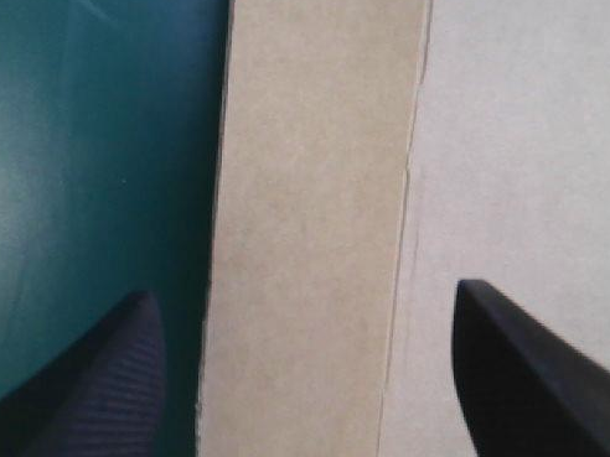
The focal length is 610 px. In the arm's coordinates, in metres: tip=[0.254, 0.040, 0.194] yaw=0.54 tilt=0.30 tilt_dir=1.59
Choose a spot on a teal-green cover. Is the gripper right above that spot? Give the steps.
Teal-green cover: at (67, 21)
Going straight down, the gripper lands at: (256, 219)
Error right in the picture ≈ -0.067 m
Error up in the picture ≈ 0.077 m
Picture right, in the arm's axes = (cos(yaw), sin(yaw)) = (cos(0.54), sin(0.54)) = (0.858, 0.514)
Picture up, in the arm's axes = (-sin(yaw), cos(yaw)) = (-0.514, 0.858)
Move = error right × picture right + error up × picture up = -0.067 × (0.858, 0.514) + 0.077 × (-0.514, 0.858) = (-0.097, 0.032) m
Goal = tip + move = (0.254, 0.040) + (-0.097, 0.032) = (0.157, 0.072) m
Distance to move = √((-0.097)² + 0.032²) = 0.102 m
Lined up (within 0.02 m)? 0.102 ≥ 0.02, so no
